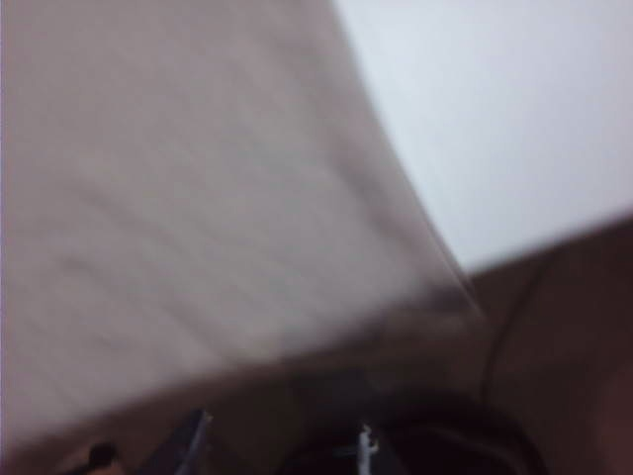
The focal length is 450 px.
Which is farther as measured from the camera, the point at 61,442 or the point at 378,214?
the point at 61,442

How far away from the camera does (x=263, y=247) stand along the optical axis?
0.496ft

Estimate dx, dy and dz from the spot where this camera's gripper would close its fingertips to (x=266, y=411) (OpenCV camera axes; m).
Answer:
(-0.010, 0.022, 0.056)

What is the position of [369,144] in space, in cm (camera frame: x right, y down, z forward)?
(1.5, -2.8, 13.9)

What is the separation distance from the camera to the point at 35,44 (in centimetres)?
20.7

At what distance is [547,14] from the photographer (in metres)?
0.122

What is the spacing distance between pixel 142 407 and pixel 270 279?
7.3 cm

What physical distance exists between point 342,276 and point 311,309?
1.5cm

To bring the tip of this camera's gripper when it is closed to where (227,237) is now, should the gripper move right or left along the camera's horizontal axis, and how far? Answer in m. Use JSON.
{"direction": "left", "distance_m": 0.024}

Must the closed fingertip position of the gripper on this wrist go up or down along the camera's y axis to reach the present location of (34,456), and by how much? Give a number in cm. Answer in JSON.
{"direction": "down", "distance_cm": 5.9}

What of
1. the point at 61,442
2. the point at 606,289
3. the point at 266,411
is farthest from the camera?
the point at 61,442

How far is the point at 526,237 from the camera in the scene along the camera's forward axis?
12.1 centimetres

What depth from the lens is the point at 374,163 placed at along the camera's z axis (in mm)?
138

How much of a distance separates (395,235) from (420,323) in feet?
0.089

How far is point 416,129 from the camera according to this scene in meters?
0.134

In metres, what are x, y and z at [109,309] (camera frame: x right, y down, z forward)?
(-0.083, 0.029, 0.177)

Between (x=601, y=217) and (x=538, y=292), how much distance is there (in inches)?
0.99

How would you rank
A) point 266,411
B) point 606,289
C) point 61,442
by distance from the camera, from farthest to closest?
point 61,442 > point 266,411 > point 606,289

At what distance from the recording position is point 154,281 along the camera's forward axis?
0.168 metres

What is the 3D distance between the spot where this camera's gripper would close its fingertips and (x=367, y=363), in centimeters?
4.9

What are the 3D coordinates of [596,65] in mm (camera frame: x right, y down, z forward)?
(71, -44, 117)

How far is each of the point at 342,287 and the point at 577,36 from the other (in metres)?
0.094

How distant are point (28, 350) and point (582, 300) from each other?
21.1 centimetres

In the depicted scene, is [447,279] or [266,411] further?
[266,411]

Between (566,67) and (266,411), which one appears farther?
(266,411)

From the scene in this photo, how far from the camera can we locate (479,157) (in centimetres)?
12.6

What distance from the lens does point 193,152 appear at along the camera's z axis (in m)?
0.166
